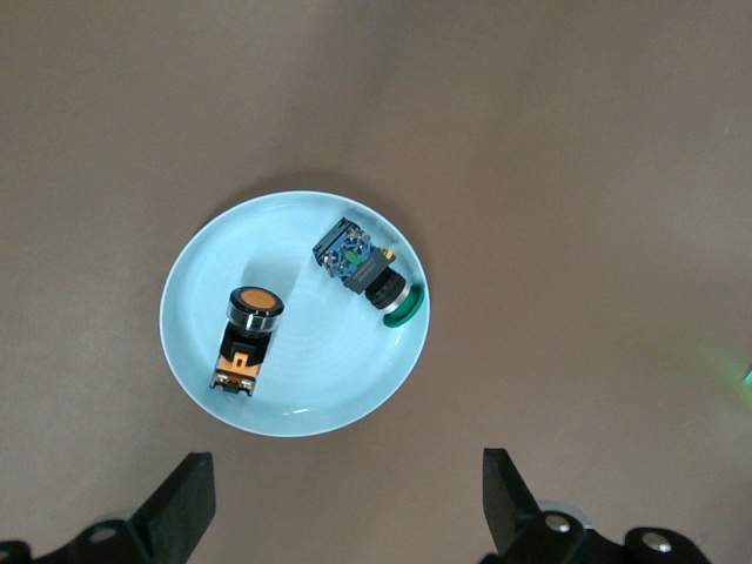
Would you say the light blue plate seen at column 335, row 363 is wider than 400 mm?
no
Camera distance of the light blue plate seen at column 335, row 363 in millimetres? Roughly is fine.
I'd say 355 mm.
